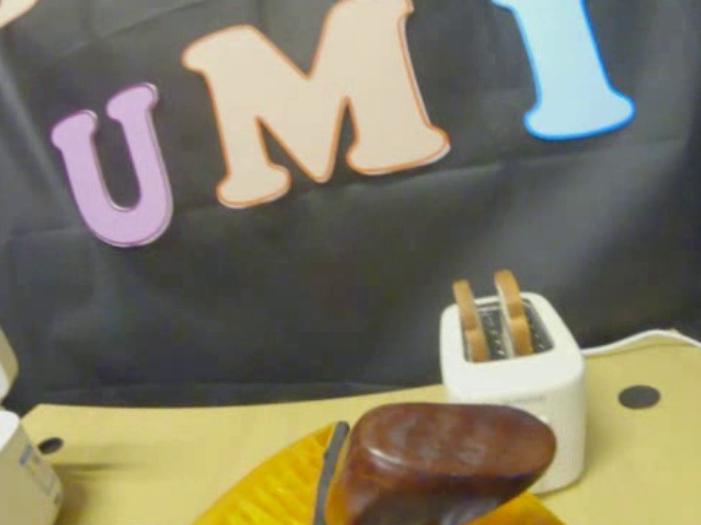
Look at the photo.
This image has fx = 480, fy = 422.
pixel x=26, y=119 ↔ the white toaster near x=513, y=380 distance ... 96.4cm
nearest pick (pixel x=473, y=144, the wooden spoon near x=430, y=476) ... the wooden spoon near x=430, y=476
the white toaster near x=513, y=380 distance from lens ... 34.2cm
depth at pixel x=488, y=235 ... 64.8cm
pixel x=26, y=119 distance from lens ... 72.2cm
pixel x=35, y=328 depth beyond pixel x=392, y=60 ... 19.8cm
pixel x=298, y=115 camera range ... 65.3cm
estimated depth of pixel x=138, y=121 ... 69.3cm
